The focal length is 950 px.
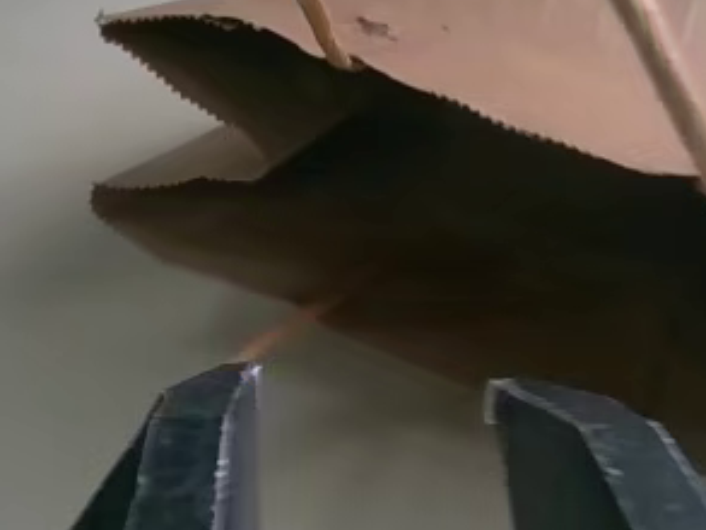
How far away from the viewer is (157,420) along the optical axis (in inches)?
3.03

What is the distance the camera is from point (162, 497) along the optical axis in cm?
6.8

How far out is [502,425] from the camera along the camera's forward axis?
0.318ft

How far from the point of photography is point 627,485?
0.071m

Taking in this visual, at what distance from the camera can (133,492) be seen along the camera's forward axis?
0.224 feet

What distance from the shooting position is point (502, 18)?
249mm

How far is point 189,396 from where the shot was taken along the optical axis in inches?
3.16

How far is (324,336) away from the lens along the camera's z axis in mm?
245
